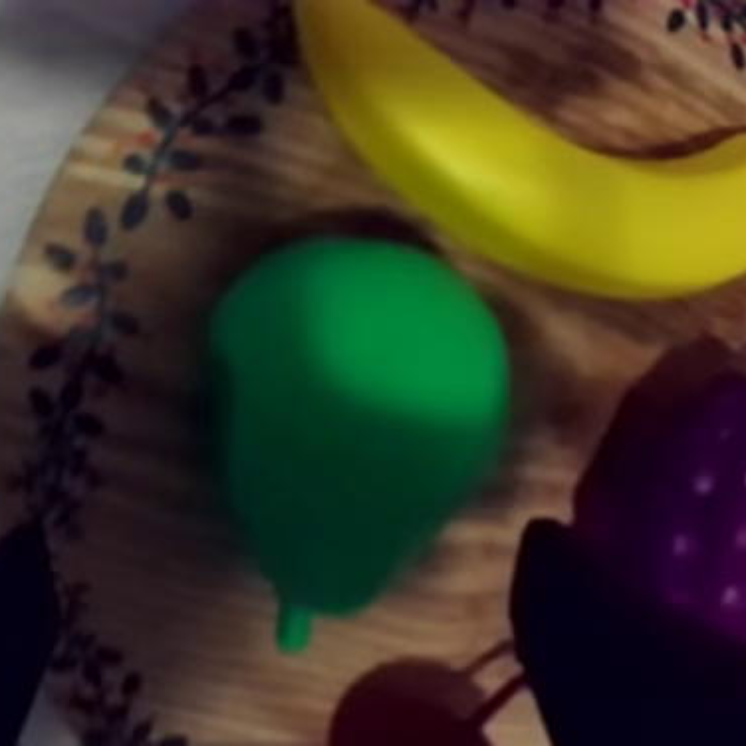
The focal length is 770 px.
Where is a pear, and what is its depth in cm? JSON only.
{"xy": [358, 405], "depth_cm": 13.8}
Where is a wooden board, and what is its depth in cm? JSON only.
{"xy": [122, 475], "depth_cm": 17.5}
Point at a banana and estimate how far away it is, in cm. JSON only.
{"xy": [560, 171], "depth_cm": 14.5}
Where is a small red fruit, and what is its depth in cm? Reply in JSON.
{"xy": [409, 705], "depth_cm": 20.2}
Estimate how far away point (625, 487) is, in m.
0.179
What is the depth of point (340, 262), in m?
0.143
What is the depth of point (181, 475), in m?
0.179
